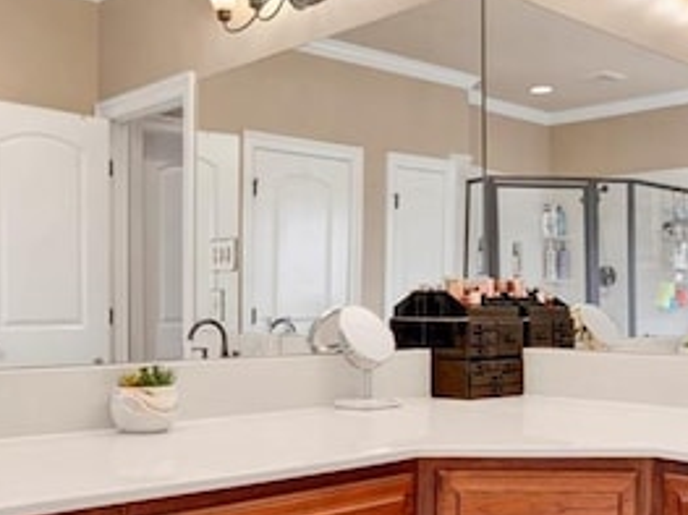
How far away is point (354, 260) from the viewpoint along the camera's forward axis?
255 centimetres

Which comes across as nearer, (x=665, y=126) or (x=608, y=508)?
(x=608, y=508)

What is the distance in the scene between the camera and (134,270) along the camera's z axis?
6.63 ft

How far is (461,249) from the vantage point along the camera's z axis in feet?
8.99

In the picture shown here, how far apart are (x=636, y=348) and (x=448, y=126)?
817 mm

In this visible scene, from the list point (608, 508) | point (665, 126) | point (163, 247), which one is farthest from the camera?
point (665, 126)

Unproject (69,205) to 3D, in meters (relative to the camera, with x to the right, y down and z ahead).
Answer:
(-0.57, -0.11, 1.93)

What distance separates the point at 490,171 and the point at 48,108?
1.34 metres

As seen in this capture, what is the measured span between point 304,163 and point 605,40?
88cm

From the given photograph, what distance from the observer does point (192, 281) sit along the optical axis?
2.16 meters

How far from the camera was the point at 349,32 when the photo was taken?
2566mm

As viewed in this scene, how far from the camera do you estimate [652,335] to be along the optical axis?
8.06 ft

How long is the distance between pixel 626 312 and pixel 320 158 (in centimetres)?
92

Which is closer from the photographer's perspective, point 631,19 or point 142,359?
point 142,359

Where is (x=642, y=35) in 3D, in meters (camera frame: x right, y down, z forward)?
(0.78, -0.58, 2.51)

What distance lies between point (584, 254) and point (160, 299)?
1.21 m

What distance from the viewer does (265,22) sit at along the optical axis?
2.37 metres

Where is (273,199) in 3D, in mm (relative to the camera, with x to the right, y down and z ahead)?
(-182, -145, 2389)

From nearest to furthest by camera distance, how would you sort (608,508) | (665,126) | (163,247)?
(608,508) → (163,247) → (665,126)

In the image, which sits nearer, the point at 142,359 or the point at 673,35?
the point at 142,359

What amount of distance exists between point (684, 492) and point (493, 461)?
346mm

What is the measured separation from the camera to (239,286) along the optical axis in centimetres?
228

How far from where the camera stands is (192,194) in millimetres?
2186
